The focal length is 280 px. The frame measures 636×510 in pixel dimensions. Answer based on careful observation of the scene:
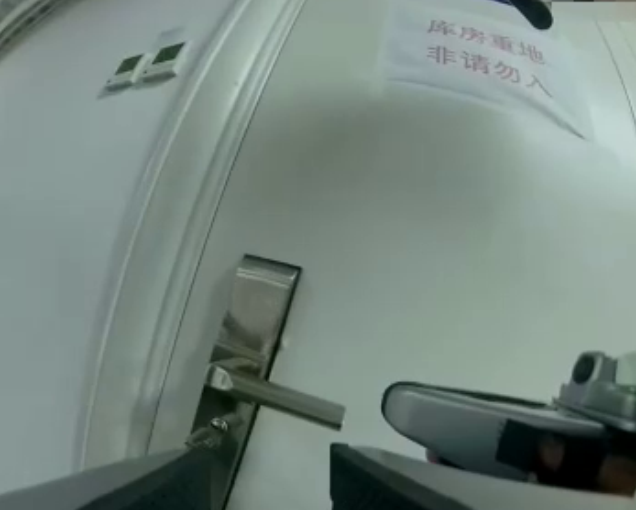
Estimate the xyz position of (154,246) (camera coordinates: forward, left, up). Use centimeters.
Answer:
(31.6, 20.5, 1.7)

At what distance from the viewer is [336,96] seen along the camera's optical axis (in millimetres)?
369

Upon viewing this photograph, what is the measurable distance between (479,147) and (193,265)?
376 mm

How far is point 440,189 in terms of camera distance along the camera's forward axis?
315 mm

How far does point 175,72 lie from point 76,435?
0.624 metres

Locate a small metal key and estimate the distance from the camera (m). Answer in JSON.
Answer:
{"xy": [211, 432], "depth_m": 0.251}

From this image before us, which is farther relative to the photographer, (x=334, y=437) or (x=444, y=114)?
(x=444, y=114)

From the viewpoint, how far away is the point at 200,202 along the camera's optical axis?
34.0 centimetres

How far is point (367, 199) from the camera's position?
1.056 ft

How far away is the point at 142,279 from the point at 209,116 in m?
0.247

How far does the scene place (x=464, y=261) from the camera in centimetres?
29.0

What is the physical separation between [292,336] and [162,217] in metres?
0.227

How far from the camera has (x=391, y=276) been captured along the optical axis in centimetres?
29.4

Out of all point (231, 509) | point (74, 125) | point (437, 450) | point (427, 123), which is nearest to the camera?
point (437, 450)

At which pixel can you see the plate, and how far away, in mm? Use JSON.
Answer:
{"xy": [263, 327], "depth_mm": 281}

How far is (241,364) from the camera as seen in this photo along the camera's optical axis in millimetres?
267

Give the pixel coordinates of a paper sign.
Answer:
(488, 65)

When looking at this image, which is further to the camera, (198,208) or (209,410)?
(198,208)

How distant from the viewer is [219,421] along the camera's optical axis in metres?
0.254

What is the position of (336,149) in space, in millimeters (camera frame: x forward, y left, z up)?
(345, -24, 129)
